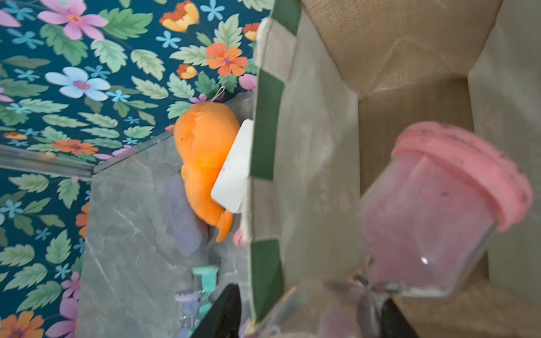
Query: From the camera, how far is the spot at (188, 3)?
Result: 0.336 meters
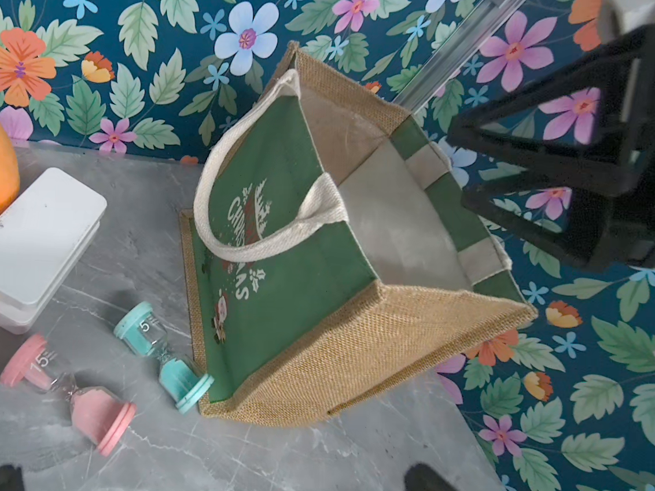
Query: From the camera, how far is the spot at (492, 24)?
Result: 0.662 meters
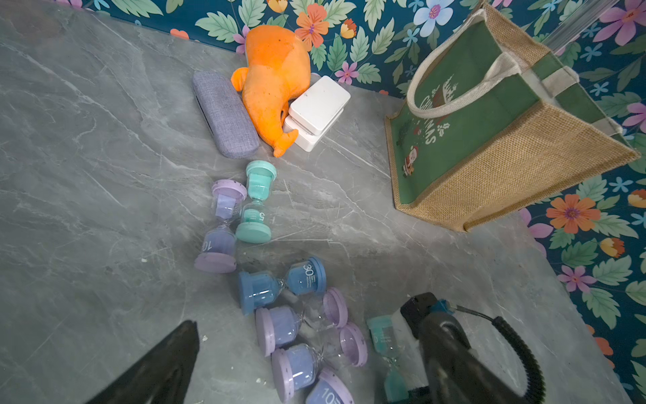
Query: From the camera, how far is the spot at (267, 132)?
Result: 0.362 meters
